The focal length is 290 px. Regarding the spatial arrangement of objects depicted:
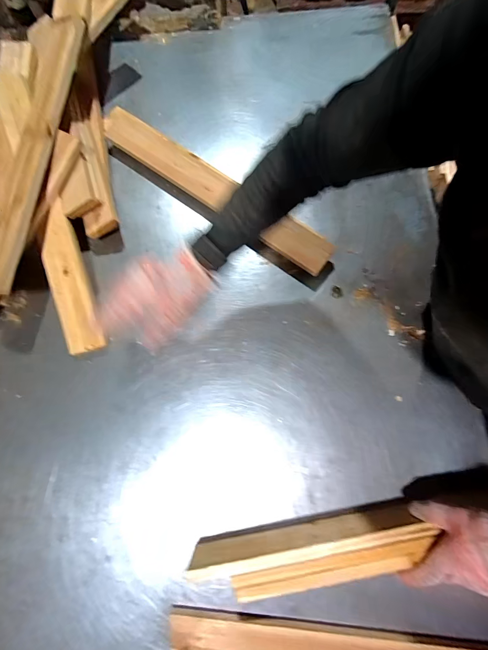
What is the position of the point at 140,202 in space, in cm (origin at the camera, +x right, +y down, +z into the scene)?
(-19.9, -23.6, 56.5)

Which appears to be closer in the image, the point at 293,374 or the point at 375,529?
the point at 375,529

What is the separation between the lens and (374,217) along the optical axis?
529mm

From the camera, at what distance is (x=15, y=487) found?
0.439m

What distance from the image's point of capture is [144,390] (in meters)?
0.476

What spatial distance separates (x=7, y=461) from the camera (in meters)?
0.447

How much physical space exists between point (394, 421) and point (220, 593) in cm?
35.2

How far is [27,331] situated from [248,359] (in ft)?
1.247

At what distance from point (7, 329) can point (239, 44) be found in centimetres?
74.9

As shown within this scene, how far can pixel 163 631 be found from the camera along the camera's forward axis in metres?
0.393

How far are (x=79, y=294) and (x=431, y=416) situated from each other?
0.596 metres

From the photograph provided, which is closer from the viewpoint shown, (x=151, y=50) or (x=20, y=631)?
(x=20, y=631)

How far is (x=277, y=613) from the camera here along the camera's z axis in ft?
1.316

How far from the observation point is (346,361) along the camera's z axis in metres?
0.483

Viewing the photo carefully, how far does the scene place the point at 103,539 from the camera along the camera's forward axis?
42.5 cm

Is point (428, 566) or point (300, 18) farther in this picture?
point (300, 18)

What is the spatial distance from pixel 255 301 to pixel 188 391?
18.7 centimetres

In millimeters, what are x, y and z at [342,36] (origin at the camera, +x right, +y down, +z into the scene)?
(217, -634, 645)

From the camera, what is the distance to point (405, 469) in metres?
0.439

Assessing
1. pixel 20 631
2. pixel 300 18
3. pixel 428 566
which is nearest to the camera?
pixel 428 566

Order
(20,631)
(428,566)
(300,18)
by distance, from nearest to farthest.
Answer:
(428,566) → (20,631) → (300,18)

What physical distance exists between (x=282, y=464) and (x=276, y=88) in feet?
2.438

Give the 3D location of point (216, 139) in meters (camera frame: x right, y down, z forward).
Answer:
(-0.056, -0.388, 0.613)
